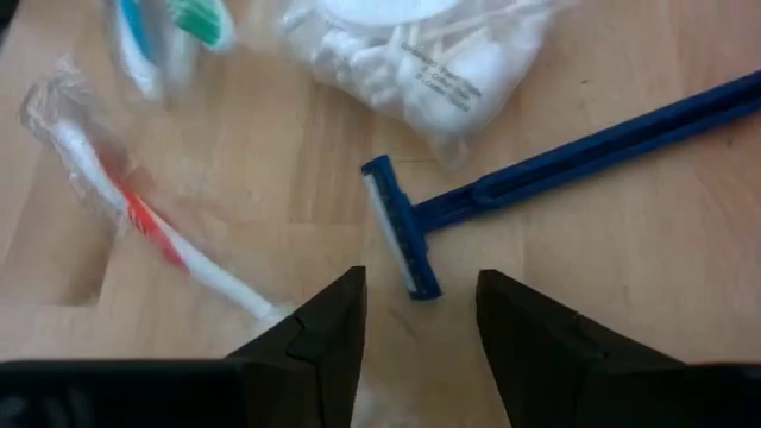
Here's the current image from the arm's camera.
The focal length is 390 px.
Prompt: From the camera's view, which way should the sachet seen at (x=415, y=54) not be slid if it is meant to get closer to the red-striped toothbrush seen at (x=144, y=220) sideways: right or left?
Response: Right

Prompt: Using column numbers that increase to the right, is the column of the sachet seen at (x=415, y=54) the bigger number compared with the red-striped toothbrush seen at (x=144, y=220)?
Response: Yes

